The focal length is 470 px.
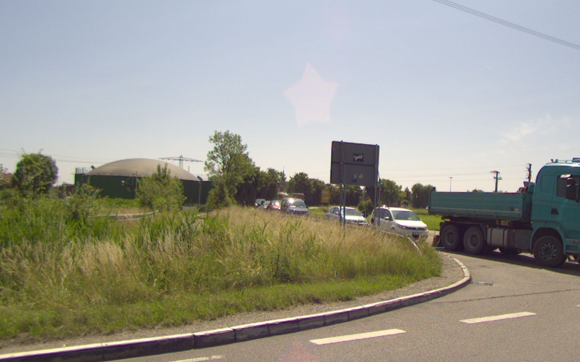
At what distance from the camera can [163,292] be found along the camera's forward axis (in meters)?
7.55

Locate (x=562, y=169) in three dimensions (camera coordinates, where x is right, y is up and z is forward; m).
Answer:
(8.85, 0.38, 14.82)

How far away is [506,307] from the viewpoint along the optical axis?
8.00 metres

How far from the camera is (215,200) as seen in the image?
5312 cm

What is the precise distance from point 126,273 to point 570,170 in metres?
13.6

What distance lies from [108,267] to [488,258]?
12.5 m

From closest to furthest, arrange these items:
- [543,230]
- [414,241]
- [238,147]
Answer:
[414,241]
[543,230]
[238,147]

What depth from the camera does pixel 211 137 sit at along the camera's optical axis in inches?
2651

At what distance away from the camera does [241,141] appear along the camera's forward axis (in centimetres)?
6574

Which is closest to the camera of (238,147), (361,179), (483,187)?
(483,187)

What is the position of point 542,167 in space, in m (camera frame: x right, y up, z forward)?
(8.50, 0.44, 15.45)

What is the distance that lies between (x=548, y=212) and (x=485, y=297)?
771 centimetres

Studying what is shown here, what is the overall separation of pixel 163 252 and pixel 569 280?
992cm

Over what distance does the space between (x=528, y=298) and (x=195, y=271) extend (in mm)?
6443

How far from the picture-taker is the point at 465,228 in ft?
60.4

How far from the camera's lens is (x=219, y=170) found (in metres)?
68.4

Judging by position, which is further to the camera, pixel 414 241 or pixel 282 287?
pixel 414 241

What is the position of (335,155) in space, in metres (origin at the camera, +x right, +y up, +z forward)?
(1.80, 0.94, 18.54)

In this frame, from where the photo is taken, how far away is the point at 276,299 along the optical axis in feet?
23.6

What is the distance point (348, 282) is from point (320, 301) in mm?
1434

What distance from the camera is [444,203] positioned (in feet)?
63.6

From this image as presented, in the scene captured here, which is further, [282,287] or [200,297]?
[282,287]

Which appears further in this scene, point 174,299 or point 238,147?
point 238,147
